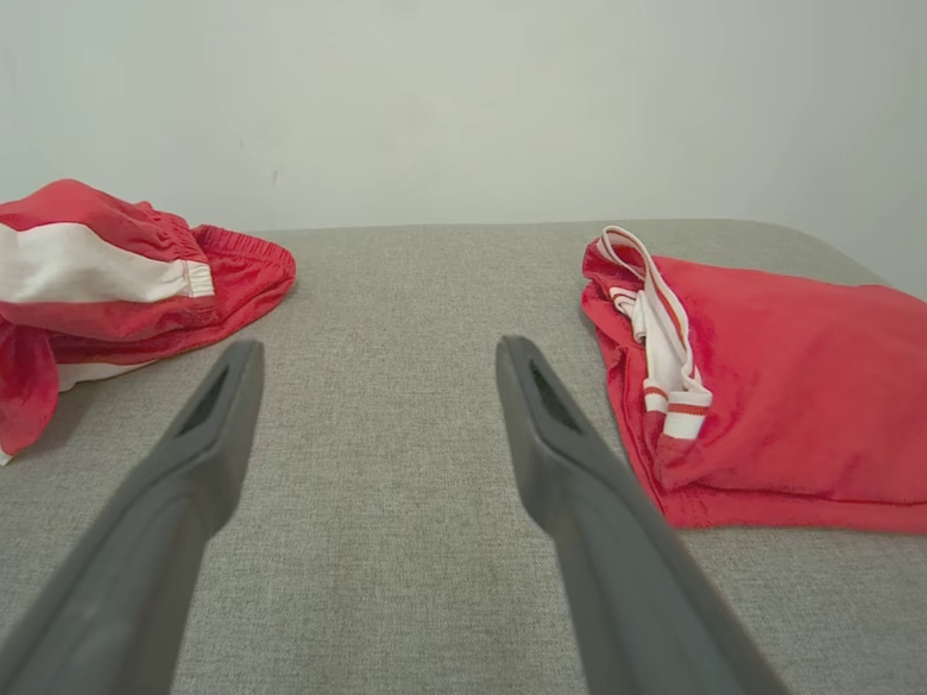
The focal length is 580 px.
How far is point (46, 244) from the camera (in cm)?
24.3
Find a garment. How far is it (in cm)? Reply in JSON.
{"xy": [43, 309], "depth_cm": 23.8}
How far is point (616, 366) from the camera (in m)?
0.286
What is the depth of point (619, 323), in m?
0.310
